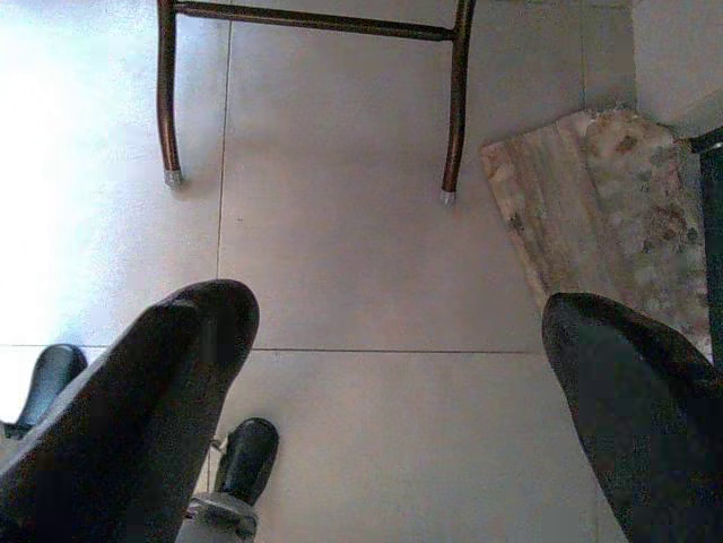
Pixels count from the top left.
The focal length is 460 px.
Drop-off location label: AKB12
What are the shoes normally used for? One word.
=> Walking
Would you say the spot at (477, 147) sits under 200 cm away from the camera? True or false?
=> True
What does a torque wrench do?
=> It tightens a bolt or nut to a set torque.
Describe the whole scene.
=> Two dark gripper fingers reach in over a light tiled floor. Brown metal legs with a crossbar stand at the top, and a worn, patterned mat or cloth lies on the right. A person wearing dark shoes is partly visible at the lower left, and bright light falls on the left side.
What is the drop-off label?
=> AKB12
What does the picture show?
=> It shows a view down onto a pale tiled floor, with two dark gripper fingers, metal furniture legs, a patterned cloth or mat and someone's dark shoes.
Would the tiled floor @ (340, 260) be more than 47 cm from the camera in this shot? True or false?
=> True
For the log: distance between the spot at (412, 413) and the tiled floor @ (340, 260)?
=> 23.7 cm
